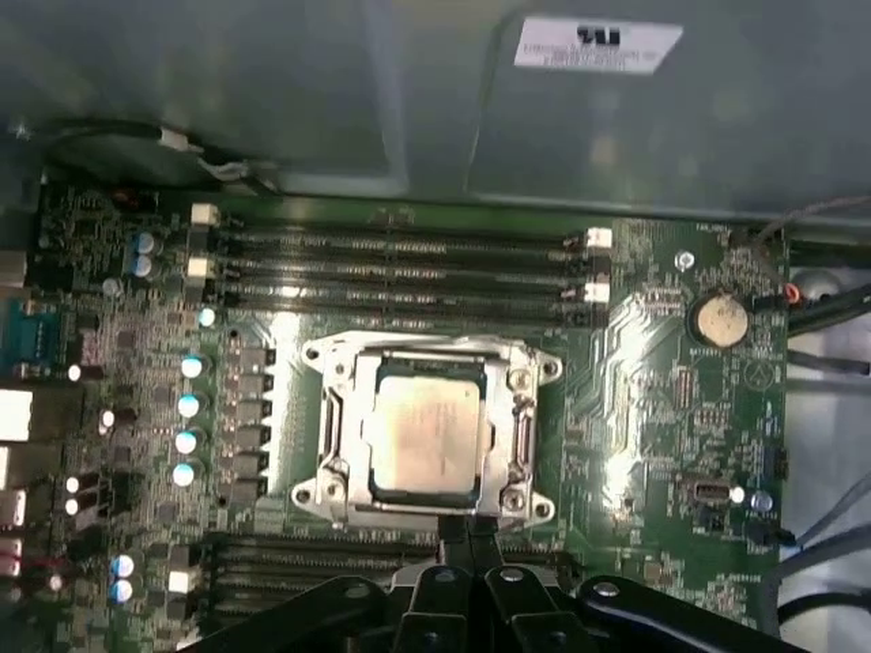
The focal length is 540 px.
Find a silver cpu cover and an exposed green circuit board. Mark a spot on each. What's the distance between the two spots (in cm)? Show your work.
Silver cpu cover: pixel (428, 415), depth ≈ 20.5 cm
Exposed green circuit board: pixel (655, 414), depth ≈ 21.4 cm
Offset in the image plane ≈ 9.0 cm
Depth offset = 21.4 - 20.5 = 0.9 cm
Total distance = √(offset in the image plane² + depth offset²) = √(9.0² + 0.9²) = 9.0 cm
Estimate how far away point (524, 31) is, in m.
0.10
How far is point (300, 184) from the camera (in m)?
0.21
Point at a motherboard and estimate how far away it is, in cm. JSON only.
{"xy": [255, 388], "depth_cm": 20.6}
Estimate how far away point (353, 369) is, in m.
0.21
